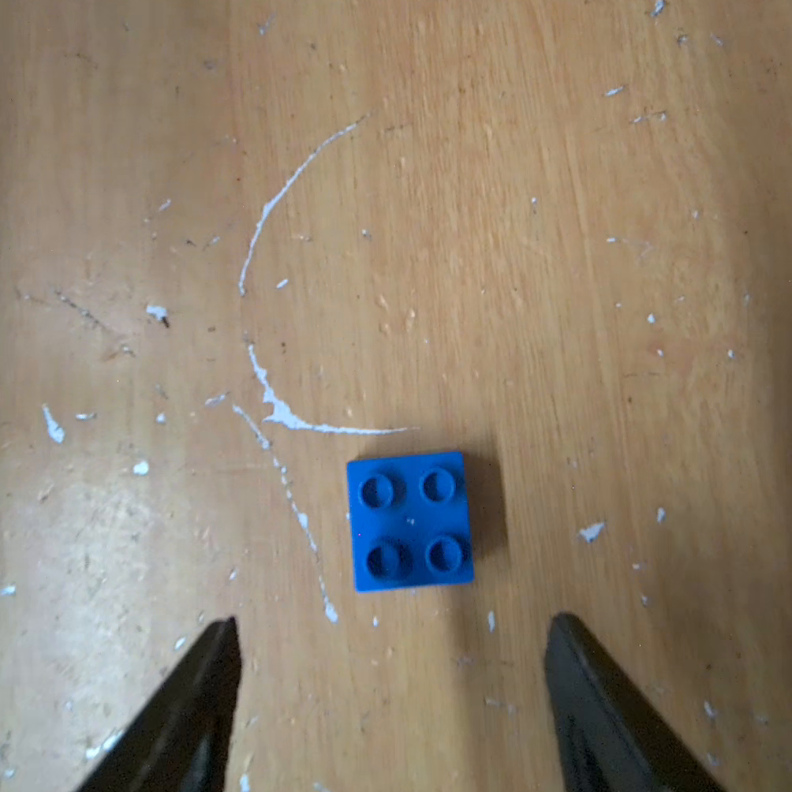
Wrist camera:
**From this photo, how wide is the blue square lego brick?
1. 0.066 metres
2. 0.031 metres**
2

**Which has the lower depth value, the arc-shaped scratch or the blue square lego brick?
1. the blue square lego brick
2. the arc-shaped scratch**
1

